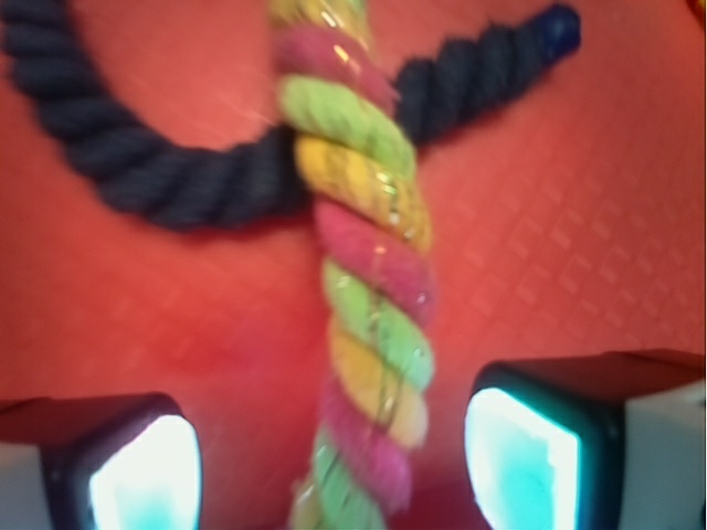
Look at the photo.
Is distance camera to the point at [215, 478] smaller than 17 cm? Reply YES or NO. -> YES.
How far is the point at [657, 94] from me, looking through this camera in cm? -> 9.1 cm.
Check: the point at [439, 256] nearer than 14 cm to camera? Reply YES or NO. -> YES.
